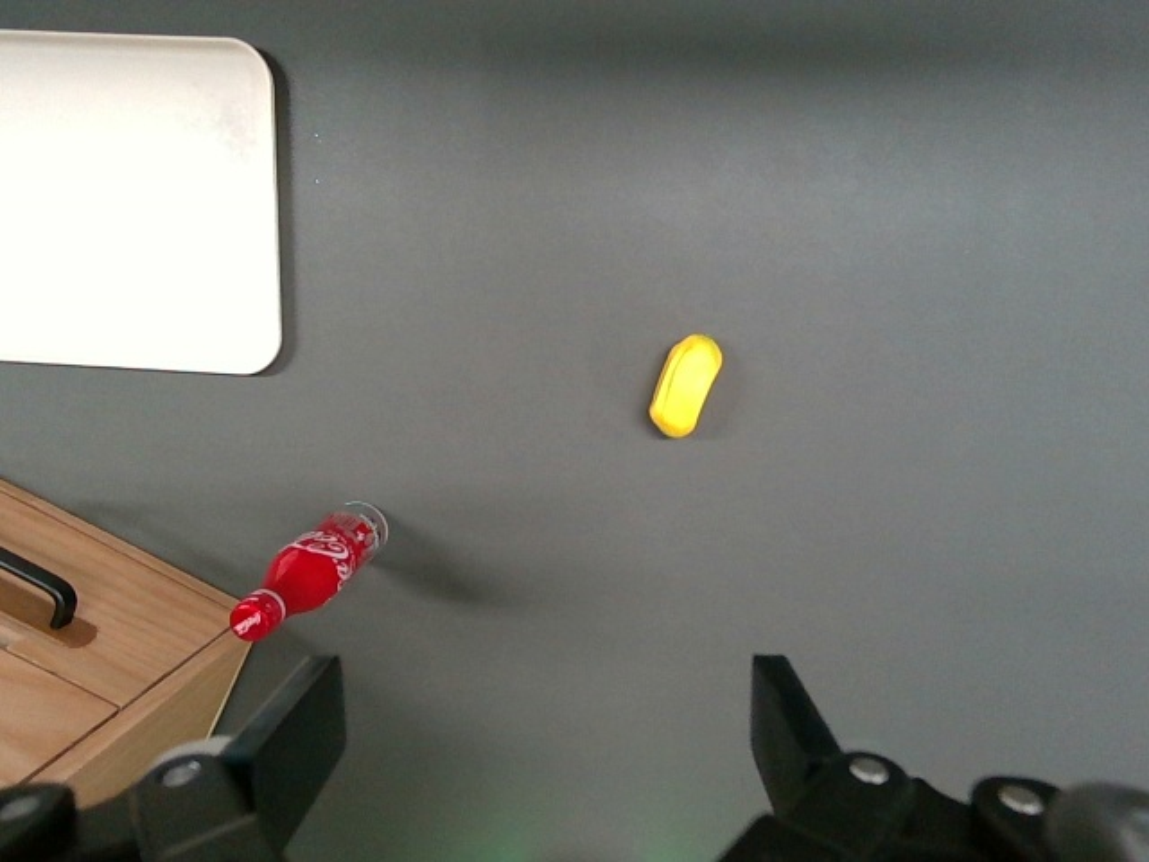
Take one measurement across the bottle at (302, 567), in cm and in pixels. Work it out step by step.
Actual size ≈ 5.2 cm
Edges: (283, 548), (332, 597)
Size in pixels = √((332 - 283)² + (597 - 548)²) = 69 px
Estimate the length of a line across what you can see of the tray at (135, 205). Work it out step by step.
Actual size ≈ 27.0 cm
Edges: (140, 36), (140, 369)
Size in pixels = 369 - 36 = 333 px
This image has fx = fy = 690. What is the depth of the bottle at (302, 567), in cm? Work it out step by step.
Depth = focal length × actual size / size in pixels = 690 × 5.2 / 69 = 52.0 cm
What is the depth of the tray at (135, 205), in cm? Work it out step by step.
Depth = focal length × actual size / size in pixels = 690 × 27.0 / 333 = 55.9 cm
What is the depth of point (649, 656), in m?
0.631
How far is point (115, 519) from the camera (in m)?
0.636
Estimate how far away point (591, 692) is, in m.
0.641
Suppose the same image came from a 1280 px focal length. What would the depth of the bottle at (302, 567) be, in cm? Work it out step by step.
Depth = focal length × actual size / size in pixels = 1280 × 5.2 / 69 = 96.5 cm
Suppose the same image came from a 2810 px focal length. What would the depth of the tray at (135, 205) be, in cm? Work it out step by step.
Depth = focal length × actual size / size in pixels = 2810 × 27.0 / 333 = 227.8 cm
